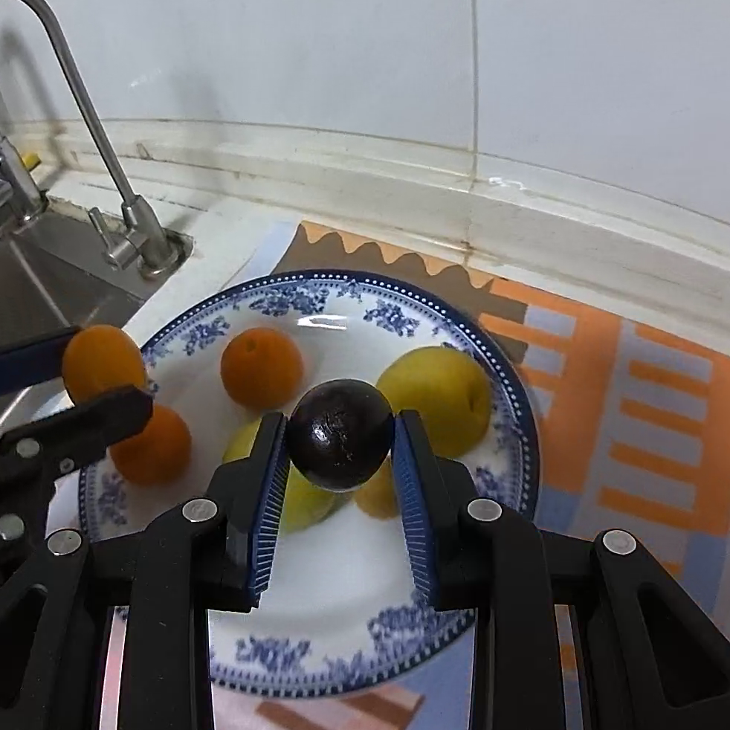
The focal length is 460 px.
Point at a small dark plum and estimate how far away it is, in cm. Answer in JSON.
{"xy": [339, 434], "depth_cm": 10.6}
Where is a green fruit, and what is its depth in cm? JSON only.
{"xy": [438, 380], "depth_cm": 16.7}
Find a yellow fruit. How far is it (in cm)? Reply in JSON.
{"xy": [99, 360], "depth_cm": 14.3}
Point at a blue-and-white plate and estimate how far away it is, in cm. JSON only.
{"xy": [339, 622], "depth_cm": 14.4}
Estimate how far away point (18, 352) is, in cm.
13.6
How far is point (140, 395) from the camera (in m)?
0.138
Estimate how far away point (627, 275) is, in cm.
22.6
